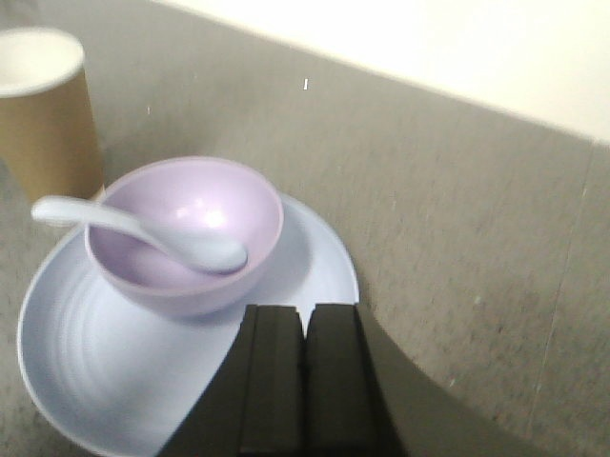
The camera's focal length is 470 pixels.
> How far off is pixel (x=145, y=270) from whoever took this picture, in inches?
14.0 in
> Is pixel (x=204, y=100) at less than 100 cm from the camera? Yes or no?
yes
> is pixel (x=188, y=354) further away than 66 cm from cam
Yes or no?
no
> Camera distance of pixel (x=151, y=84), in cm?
58.1 cm
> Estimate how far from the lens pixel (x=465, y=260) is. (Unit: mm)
404 mm
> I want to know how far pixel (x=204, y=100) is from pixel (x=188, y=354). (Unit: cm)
34.0 cm
